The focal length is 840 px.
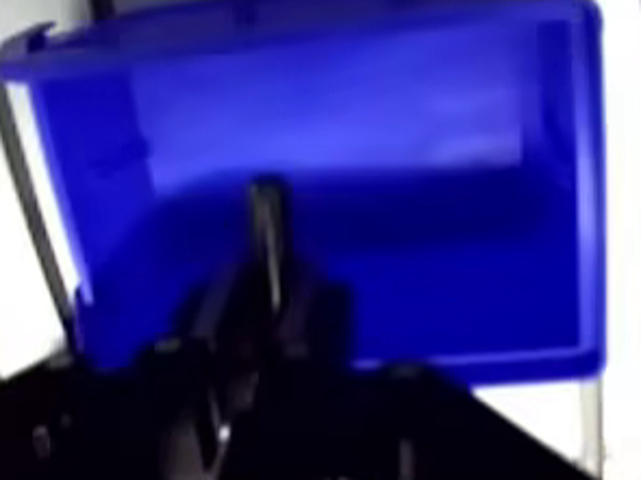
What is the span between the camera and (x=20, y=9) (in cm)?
27.0

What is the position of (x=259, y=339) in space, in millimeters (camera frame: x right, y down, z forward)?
(-12, 19, 160)

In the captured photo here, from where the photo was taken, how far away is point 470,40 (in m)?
0.251

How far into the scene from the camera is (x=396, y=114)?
0.869ft

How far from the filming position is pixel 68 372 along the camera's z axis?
13.6 centimetres

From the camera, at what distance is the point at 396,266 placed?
0.272 metres

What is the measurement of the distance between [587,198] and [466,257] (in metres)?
0.073

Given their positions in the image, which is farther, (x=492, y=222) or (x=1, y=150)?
(x=1, y=150)

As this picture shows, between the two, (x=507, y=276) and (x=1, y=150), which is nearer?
(x=507, y=276)

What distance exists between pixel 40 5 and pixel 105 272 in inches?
3.71

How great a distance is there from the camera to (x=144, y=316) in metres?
0.268

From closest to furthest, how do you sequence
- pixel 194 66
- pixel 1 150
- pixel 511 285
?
1. pixel 511 285
2. pixel 194 66
3. pixel 1 150

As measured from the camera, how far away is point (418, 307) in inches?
9.80

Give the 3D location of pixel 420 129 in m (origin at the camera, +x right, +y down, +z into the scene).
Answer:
(0.032, -0.036, 0.266)

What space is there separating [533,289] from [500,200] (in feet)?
0.132

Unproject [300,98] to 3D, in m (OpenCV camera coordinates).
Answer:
(-0.007, -0.046, 0.268)

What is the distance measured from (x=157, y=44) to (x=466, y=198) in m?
0.121

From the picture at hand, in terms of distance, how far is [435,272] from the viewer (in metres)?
0.263

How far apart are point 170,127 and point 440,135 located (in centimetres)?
9.1

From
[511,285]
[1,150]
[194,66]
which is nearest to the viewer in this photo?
[511,285]

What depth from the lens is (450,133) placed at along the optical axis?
265 millimetres

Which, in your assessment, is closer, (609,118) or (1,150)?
(609,118)

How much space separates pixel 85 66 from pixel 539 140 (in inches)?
5.59
